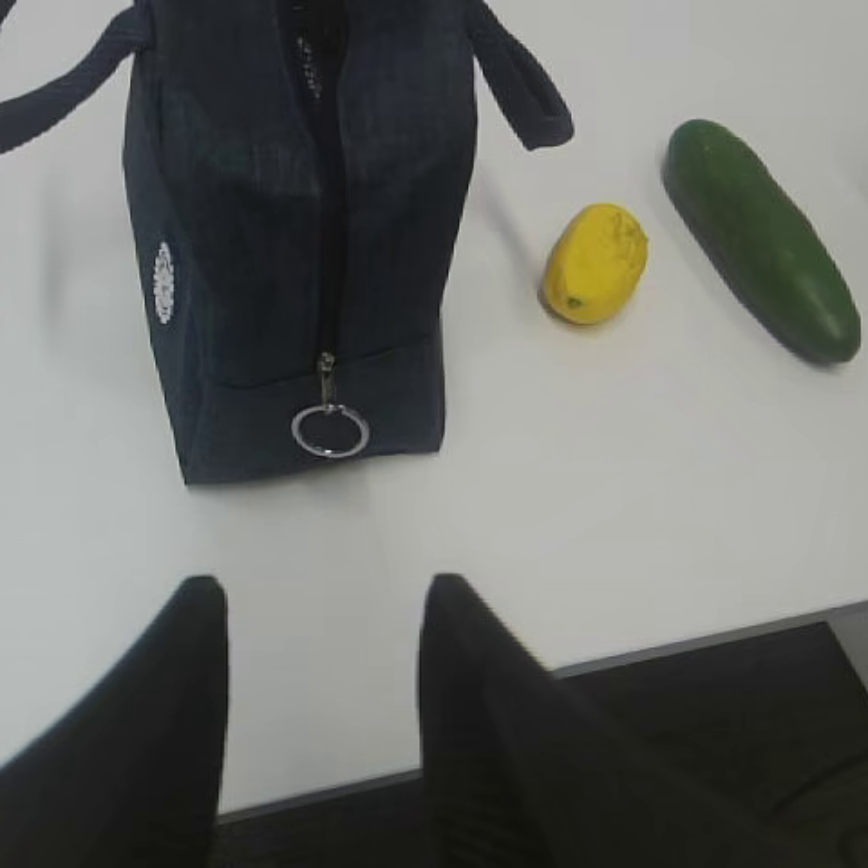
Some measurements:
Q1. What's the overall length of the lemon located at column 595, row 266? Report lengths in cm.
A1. close to 7.2 cm

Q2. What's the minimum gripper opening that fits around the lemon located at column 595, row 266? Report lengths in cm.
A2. About 4.8 cm, judging by the image.

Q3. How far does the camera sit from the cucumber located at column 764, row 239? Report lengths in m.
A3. It's about 0.502 m away.

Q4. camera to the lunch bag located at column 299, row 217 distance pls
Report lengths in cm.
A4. Depth: 30.7 cm.

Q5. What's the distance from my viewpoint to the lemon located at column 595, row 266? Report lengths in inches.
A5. Roughly 19.0 in from the viewpoint.

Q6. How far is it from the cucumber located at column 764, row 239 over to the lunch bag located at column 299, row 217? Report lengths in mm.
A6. I get 325 mm.

